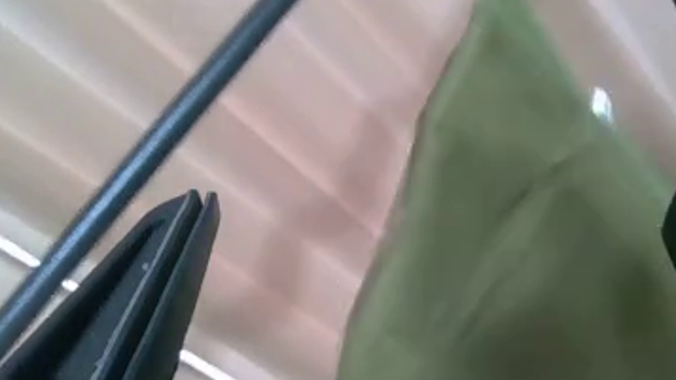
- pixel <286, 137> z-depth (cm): 69
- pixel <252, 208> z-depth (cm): 69
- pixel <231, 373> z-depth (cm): 71
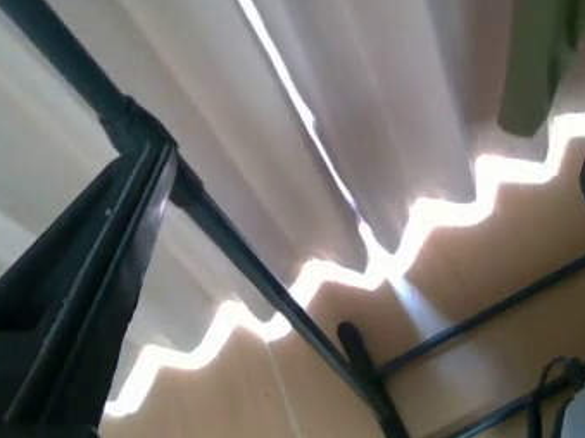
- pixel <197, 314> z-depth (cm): 105
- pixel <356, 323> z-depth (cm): 108
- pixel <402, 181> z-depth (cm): 90
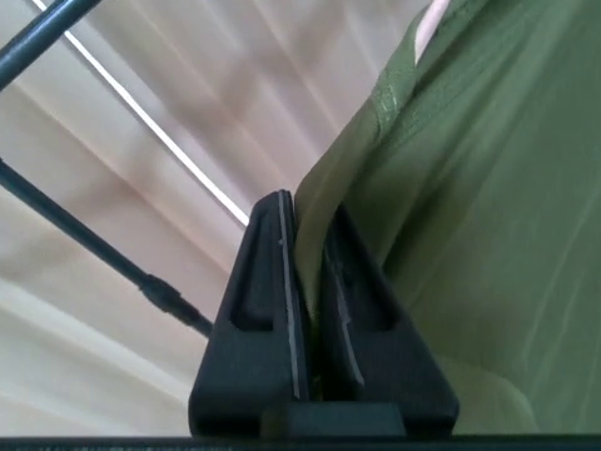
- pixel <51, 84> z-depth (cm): 53
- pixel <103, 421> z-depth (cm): 92
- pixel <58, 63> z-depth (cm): 52
